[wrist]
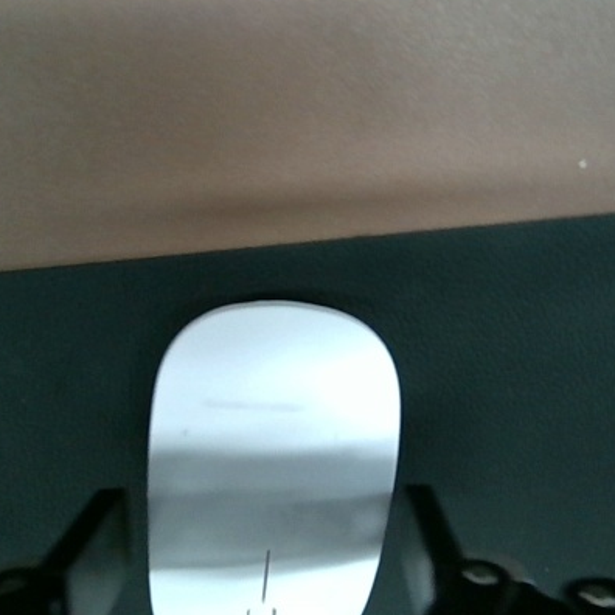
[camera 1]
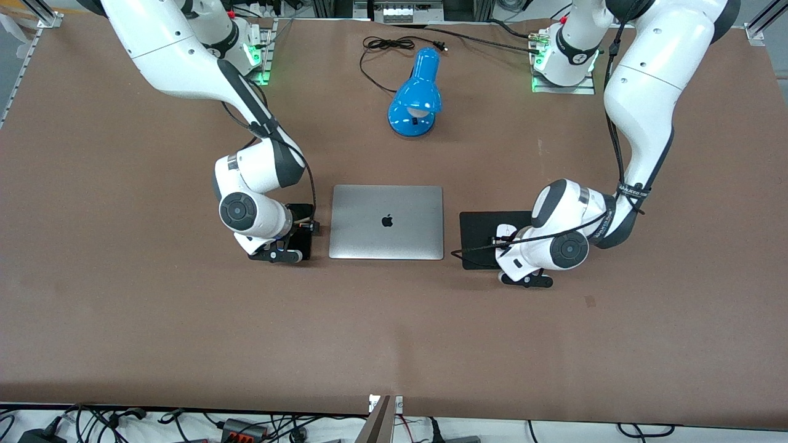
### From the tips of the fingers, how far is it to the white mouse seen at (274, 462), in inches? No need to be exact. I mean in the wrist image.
1 inch

